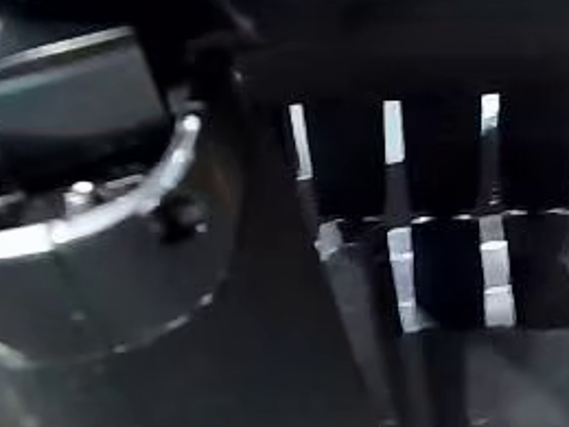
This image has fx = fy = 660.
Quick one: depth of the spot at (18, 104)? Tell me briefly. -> The z-distance from the camera to the spot at (18, 104) is 63 millimeters.
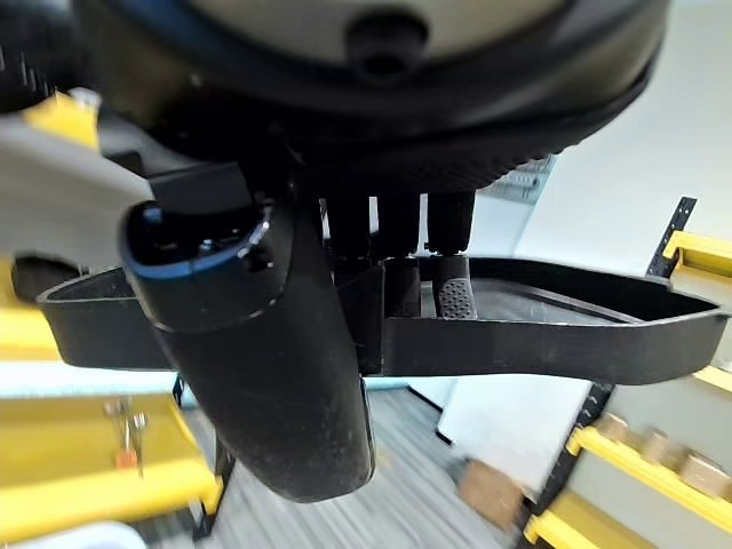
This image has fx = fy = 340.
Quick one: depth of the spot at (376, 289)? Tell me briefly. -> The z-distance from the camera to the spot at (376, 289) is 98 millimeters.
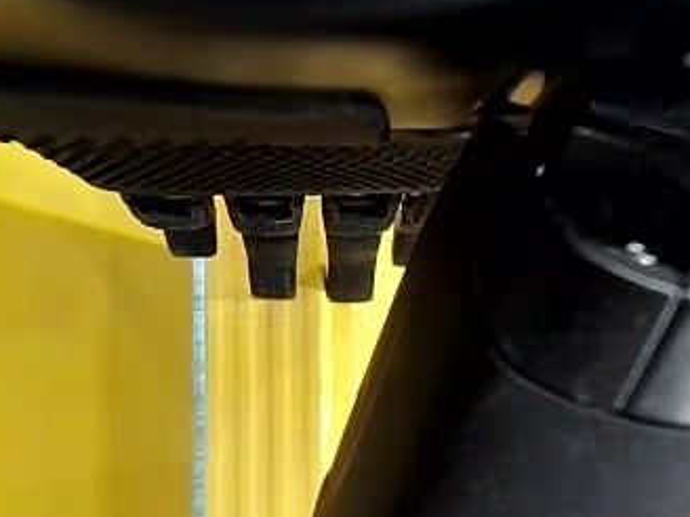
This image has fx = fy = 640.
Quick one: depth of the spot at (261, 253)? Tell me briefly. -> The z-distance from the camera to the spot at (261, 253) is 156 millimeters.
